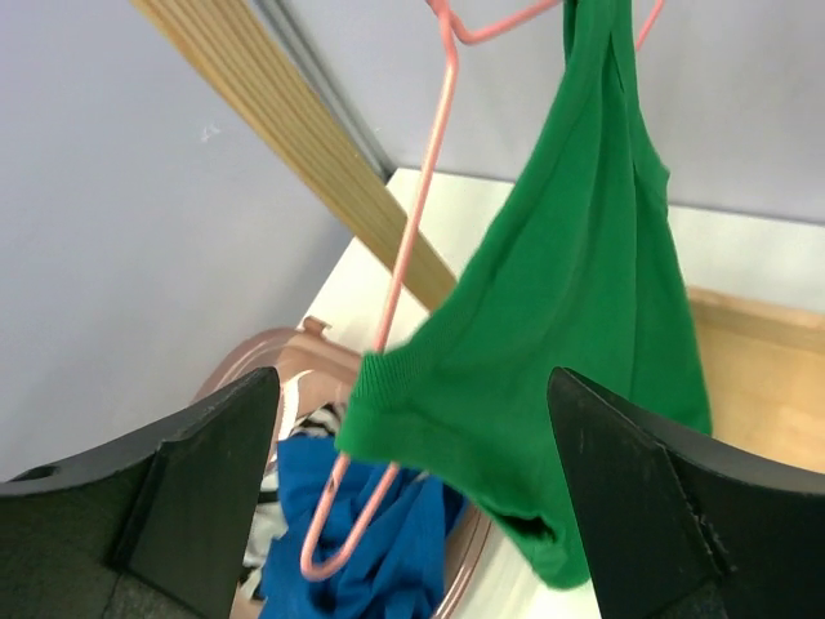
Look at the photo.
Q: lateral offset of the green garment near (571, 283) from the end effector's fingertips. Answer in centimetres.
Something like 9.3 centimetres right.
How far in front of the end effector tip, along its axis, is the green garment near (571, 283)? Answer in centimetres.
12.4 centimetres more.
